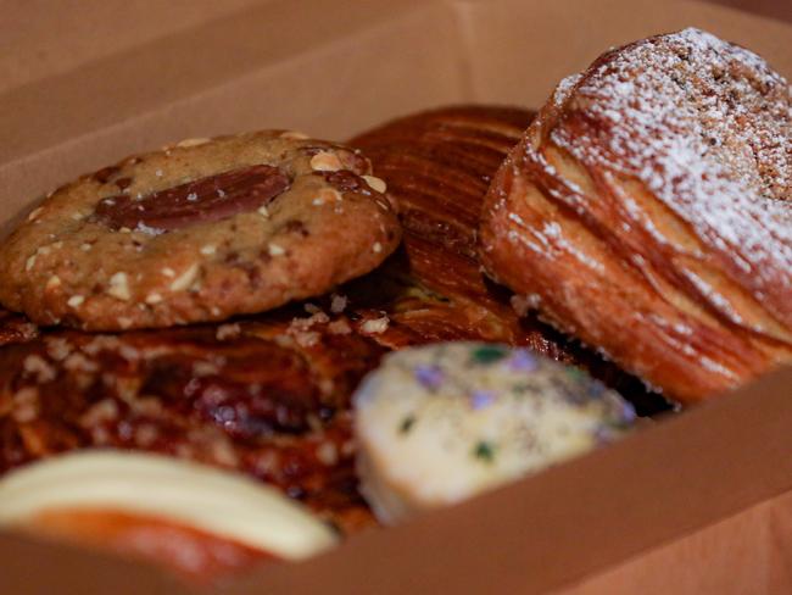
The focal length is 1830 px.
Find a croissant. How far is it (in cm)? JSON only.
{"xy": [656, 212], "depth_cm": 40.1}
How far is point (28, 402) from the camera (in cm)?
38.7
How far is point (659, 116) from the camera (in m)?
0.413
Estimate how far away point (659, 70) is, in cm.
42.9
